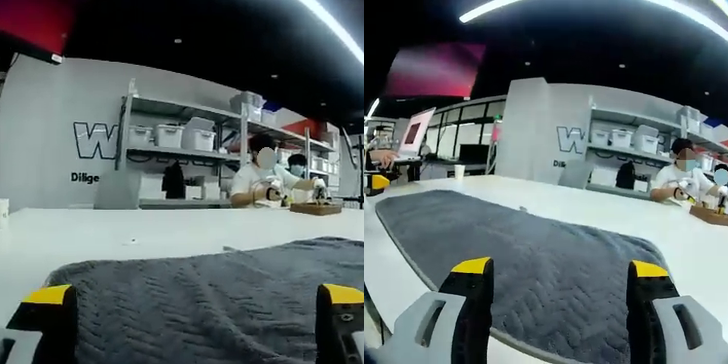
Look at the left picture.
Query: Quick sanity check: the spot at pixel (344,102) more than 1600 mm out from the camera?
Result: yes
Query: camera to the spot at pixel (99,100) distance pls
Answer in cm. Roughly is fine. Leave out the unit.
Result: 292
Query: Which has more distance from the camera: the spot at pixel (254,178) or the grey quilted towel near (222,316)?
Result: spot at pixel (254,178)
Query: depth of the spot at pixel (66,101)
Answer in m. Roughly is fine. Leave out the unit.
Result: 2.71
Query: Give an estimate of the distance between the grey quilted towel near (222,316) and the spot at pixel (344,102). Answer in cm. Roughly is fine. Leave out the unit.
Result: 544
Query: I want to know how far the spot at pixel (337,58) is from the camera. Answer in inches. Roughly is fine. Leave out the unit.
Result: 96
